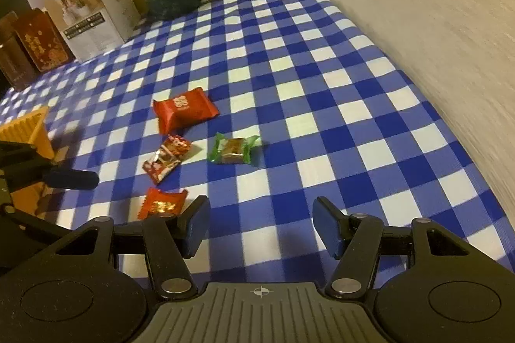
Question: To get the red pillow-shaped packet @ (180, 112) out of the picture by the shortest sideways route, do I slide it left or right?
Answer: left

Question: Would you be wrong to say the red pillow-shaped packet @ (180, 112) is in neither the centre nor the left of the picture?
Answer: yes

